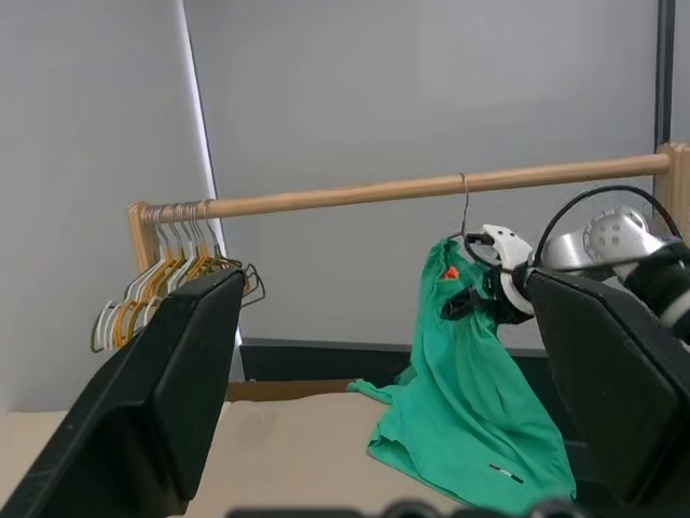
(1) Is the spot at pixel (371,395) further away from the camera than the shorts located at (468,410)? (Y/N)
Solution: Y
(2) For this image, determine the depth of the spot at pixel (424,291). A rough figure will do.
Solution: 60 centimetres
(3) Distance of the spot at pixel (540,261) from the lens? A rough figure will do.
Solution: 43 centimetres
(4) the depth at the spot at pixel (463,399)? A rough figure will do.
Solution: 53 centimetres
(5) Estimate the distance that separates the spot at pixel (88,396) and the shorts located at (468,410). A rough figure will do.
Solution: 53 centimetres
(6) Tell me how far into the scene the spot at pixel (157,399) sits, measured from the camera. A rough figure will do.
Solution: 6 centimetres
